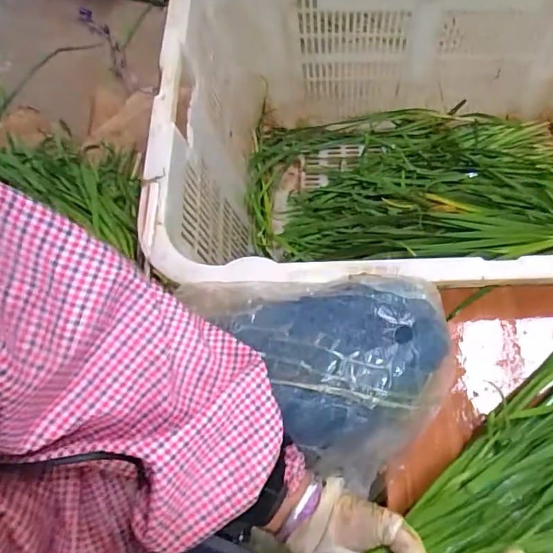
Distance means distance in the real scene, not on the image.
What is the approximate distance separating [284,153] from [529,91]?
44.8 cm

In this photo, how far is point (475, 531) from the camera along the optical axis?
1.258ft

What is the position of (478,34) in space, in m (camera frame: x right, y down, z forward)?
(0.309, -0.371, 0.663)

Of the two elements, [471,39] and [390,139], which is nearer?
[471,39]

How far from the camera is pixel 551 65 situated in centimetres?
69.3

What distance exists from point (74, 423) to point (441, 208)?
53.3 centimetres

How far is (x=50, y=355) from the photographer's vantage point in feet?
0.983

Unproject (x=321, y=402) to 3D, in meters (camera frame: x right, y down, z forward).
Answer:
(0.039, 0.097, 0.395)

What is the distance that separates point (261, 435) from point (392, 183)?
52.6 cm

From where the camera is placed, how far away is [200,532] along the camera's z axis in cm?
35.7

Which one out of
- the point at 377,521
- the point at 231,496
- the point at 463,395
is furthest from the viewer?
the point at 463,395

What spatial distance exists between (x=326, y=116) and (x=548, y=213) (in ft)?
1.435

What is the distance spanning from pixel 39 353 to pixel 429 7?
0.637 meters

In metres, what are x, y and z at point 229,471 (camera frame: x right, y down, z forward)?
(-0.028, 0.130, 0.357)

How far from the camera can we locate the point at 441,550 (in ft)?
1.258

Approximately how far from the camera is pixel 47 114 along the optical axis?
958 mm

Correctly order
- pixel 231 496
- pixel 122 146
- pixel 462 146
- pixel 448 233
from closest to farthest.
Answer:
pixel 231 496
pixel 448 233
pixel 462 146
pixel 122 146

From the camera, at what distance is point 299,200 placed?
84.7 cm

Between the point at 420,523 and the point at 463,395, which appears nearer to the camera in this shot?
the point at 420,523

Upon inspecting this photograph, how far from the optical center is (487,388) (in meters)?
0.472

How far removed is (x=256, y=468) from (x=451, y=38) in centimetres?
65.4

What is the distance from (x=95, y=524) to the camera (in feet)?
1.348

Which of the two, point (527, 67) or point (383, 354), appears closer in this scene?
point (383, 354)
